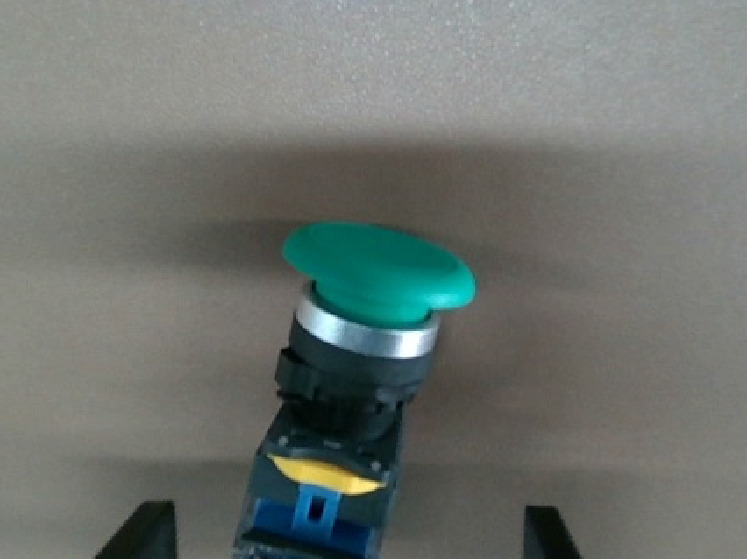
Prompt: My hand camera: how far up or down to the green-capped button at (353, 388) from my aim? Roughly is fine. Tell me briefly.
Response: Offset is 0.04 meters up.

Prompt: How far back from the lens is the green-capped button at (353, 388)? Roughly is fine. Tell me briefly.
Response: About 0.13 meters from the camera.

